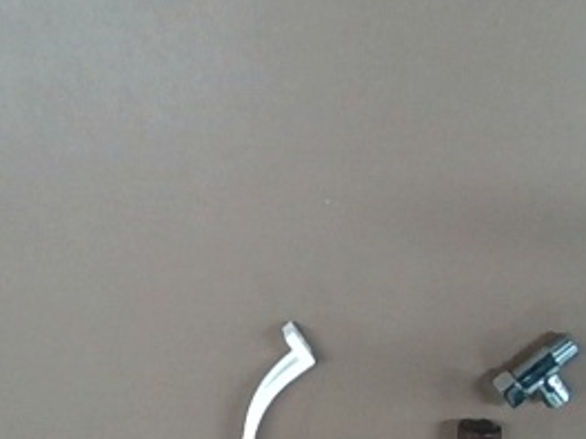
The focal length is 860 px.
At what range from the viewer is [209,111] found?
552 millimetres

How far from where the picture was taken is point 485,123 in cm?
55.1

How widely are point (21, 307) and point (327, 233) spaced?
0.206m

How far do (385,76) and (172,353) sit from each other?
227 millimetres

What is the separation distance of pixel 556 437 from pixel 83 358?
1.072ft

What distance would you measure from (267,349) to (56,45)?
23.1 cm

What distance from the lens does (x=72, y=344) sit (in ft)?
1.876

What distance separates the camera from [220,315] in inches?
22.37

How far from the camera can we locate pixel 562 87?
548 mm

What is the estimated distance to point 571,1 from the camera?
54.1cm

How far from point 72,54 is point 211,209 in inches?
4.97

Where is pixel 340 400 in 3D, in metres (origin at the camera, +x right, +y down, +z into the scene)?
(0.032, 0.123, 0.574)

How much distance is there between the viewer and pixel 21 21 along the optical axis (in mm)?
547

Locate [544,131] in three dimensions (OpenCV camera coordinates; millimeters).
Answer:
(161, -55, 551)

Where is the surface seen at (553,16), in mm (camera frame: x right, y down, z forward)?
(162, -125, 543)

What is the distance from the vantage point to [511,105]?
21.64 inches

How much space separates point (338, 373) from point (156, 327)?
0.409 ft

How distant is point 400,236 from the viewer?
0.560m
